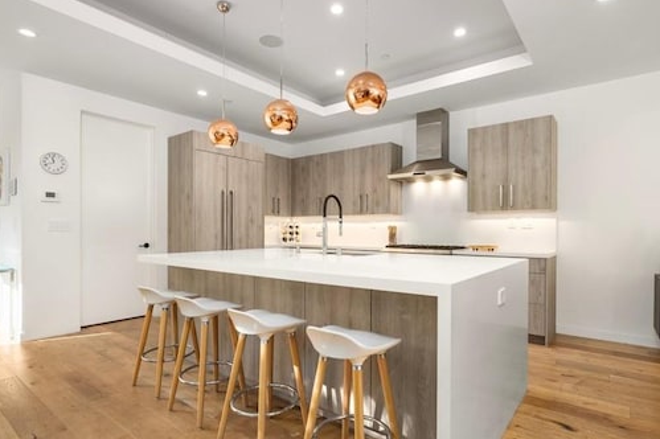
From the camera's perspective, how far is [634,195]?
3.61m

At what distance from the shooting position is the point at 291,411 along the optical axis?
2.25 metres

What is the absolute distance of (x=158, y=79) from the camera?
3962mm

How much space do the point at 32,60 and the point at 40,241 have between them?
5.76 feet

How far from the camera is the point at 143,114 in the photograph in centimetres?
480

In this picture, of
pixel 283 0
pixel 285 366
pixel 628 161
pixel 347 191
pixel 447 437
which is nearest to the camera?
pixel 447 437

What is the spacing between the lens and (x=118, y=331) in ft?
13.7

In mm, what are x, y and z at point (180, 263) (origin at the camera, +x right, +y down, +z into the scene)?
(-976, 296, 2427)

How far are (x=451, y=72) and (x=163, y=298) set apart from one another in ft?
11.9

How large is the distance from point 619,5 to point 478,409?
2.82 meters

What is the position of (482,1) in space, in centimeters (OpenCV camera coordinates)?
(124, -175, 298)

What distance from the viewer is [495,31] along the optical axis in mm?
3405

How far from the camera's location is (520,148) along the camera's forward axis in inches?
157

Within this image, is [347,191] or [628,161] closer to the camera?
[628,161]

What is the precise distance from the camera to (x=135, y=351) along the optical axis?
3518 mm

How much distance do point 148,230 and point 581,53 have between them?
16.9 feet

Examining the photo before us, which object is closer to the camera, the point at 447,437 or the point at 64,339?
the point at 447,437

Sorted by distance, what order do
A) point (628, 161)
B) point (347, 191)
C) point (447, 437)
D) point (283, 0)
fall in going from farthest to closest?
1. point (347, 191)
2. point (628, 161)
3. point (283, 0)
4. point (447, 437)

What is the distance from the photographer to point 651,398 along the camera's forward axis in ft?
7.69

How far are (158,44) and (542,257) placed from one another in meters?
4.14

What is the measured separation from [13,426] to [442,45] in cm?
446

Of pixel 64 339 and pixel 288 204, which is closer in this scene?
pixel 64 339

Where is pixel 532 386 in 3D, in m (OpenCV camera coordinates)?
(1.49, 1.23, 2.57)
